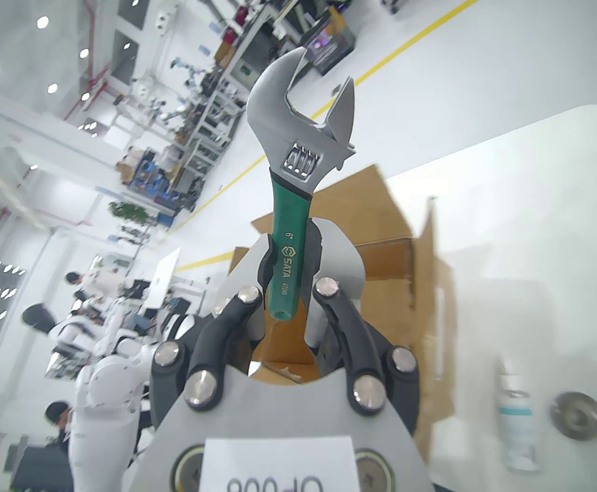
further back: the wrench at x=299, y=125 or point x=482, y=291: Point x=482, y=291.
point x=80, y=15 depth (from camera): 3.598 meters.
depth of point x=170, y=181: 5.247 meters.
